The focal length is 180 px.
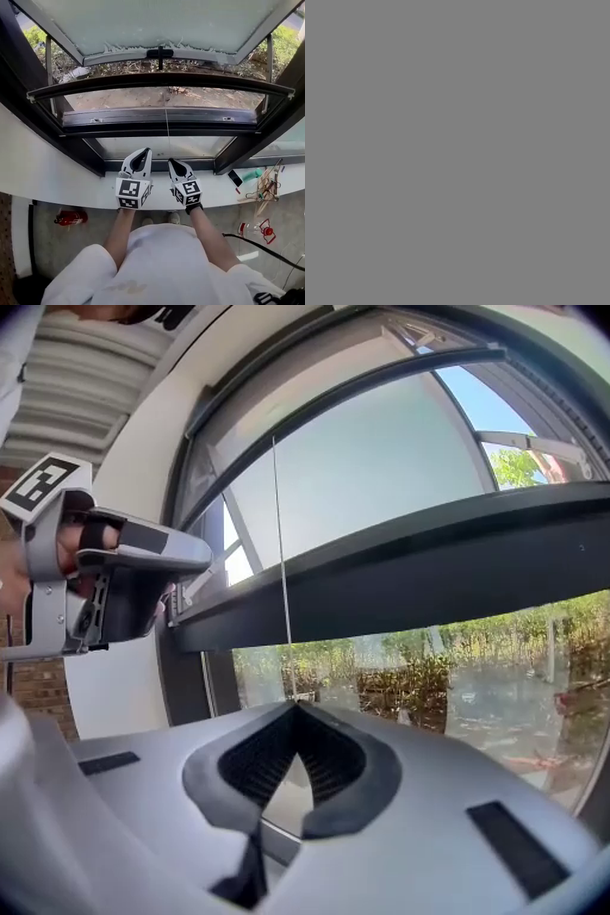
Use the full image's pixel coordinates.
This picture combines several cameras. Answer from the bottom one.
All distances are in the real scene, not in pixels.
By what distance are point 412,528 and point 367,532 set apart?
0.04 meters

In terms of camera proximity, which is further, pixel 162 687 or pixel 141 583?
pixel 162 687

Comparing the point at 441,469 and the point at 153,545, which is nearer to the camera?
the point at 153,545

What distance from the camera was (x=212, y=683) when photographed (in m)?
0.48

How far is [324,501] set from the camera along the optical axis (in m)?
0.50

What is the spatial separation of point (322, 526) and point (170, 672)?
23.90 inches

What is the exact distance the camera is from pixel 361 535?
0.15 meters

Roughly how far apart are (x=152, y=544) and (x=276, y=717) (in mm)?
142

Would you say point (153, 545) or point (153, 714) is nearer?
point (153, 545)

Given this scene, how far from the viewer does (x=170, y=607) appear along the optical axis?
1.308ft

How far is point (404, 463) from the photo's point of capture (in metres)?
0.37

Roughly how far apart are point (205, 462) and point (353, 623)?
2.697 feet

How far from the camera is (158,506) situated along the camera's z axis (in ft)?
1.46

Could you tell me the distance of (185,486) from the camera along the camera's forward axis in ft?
1.51

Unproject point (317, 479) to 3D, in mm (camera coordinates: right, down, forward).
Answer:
(41, -399, 483)

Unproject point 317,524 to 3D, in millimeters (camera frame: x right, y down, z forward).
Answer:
(40, -267, 536)

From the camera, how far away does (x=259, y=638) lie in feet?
0.79
